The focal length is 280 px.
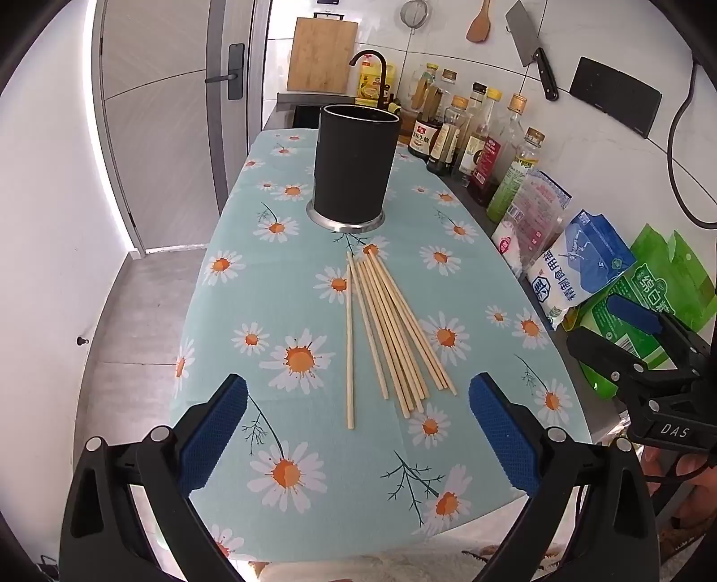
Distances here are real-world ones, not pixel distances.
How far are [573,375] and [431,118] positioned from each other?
2.052ft

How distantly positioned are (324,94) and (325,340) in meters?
1.16

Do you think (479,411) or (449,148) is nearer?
(479,411)

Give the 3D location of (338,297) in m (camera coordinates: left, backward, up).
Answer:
(0.025, -0.304, 0.003)

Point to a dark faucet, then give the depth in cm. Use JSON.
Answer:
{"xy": [383, 77], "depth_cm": 82.1}

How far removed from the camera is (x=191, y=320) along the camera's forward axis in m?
0.26

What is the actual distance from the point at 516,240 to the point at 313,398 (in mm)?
364

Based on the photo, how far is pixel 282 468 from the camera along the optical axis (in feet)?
0.60

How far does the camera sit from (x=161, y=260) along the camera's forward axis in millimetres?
1394

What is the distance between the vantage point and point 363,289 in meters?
0.32

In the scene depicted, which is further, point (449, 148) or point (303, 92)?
point (303, 92)

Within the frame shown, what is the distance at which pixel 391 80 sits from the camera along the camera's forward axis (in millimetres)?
904

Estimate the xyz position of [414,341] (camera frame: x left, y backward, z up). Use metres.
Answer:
(-0.055, -0.280, -0.043)

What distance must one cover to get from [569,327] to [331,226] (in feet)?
1.29

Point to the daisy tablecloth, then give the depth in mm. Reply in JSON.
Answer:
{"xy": [233, 296], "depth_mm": 282}

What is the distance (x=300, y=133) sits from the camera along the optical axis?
646 millimetres

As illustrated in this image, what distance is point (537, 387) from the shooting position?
0.26 m

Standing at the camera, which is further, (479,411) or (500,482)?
(500,482)

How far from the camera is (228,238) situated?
0.34 m

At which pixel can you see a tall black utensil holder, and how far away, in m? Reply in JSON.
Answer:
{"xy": [354, 166], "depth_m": 0.312}
